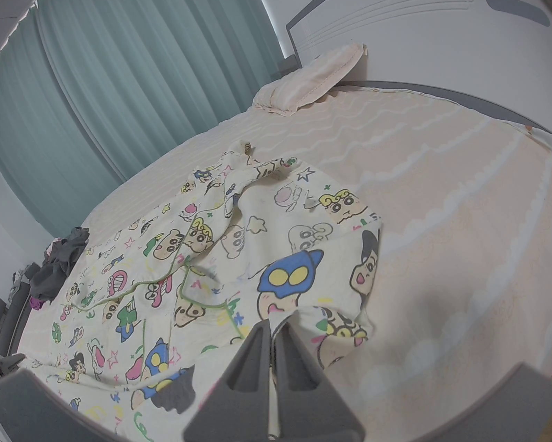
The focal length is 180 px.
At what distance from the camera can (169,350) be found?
115 millimetres

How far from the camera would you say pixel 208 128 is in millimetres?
1346

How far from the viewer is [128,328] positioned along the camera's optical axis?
0.471ft

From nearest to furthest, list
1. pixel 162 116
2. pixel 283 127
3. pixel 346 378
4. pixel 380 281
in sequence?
pixel 346 378, pixel 380 281, pixel 283 127, pixel 162 116

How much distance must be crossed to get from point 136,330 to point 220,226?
0.154 metres

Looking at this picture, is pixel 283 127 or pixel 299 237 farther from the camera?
pixel 283 127

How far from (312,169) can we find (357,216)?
9.6 centimetres

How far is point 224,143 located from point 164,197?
0.887 feet

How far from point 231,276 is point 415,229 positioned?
171 millimetres

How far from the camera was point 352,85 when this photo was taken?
2.124ft

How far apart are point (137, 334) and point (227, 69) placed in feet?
5.456

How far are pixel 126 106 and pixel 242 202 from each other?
5.503 ft

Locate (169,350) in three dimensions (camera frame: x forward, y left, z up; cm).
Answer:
(11.5, 8.9, -10.8)

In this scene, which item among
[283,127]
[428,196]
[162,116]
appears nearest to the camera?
[428,196]

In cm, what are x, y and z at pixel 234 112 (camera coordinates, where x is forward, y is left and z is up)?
(133.0, 32.9, 89.2)

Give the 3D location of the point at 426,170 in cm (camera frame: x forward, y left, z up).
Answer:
(17.0, -17.4, 5.9)

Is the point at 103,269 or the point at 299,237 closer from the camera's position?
the point at 299,237

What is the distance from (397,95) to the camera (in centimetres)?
40.6

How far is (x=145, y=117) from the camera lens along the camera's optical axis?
1.123 metres

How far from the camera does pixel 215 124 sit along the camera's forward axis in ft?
4.423

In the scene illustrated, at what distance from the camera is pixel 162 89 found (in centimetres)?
105.2

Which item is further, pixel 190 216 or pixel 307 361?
pixel 190 216

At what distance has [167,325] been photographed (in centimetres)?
13.7
